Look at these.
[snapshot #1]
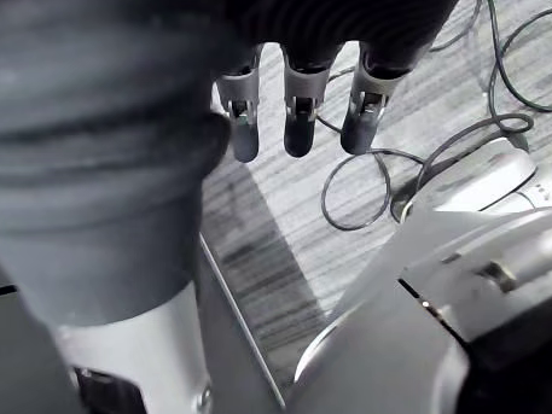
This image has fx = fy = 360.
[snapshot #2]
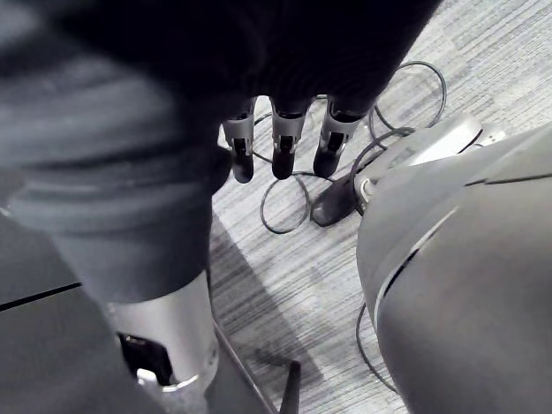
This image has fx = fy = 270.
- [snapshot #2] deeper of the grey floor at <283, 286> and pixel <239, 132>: The grey floor at <283, 286>
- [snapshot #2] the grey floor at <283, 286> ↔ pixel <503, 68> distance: 0.591 m
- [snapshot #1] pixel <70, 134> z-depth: 0.041 m
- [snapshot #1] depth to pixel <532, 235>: 0.125 m
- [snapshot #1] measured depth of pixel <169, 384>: 0.063 m
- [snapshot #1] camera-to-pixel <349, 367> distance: 0.109 m
